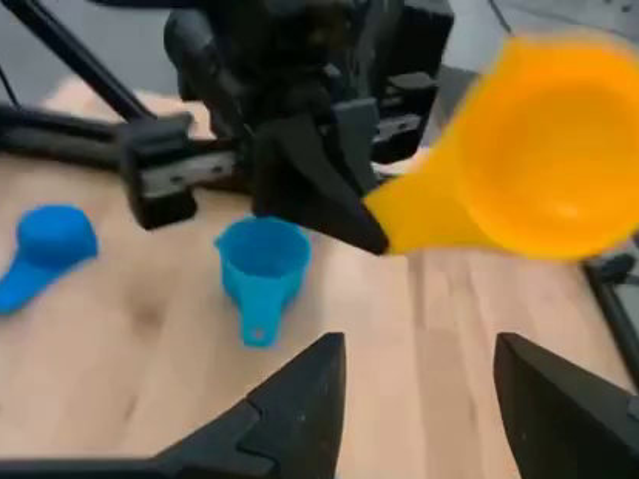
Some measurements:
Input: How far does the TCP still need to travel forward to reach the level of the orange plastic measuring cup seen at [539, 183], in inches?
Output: 3.8
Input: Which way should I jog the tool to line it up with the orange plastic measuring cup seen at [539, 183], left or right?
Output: right
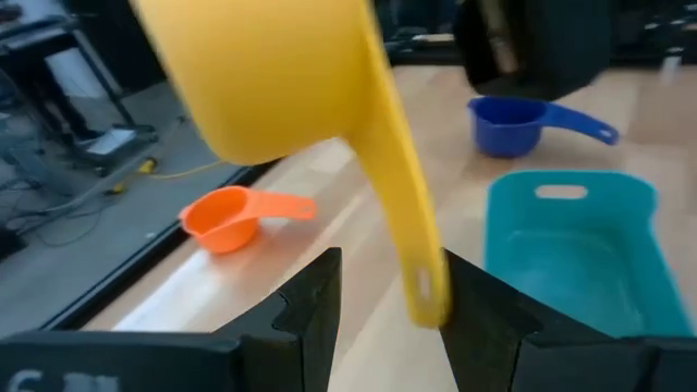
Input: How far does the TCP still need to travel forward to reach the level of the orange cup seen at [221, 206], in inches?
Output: 10.5
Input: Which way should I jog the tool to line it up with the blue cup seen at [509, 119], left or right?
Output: right
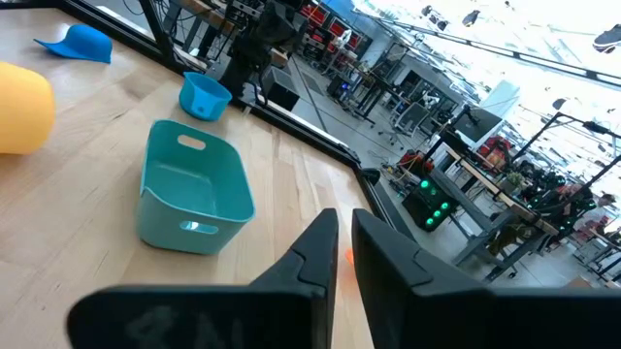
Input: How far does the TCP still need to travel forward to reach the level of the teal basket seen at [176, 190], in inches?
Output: 9.2
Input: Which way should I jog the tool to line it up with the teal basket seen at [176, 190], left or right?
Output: left
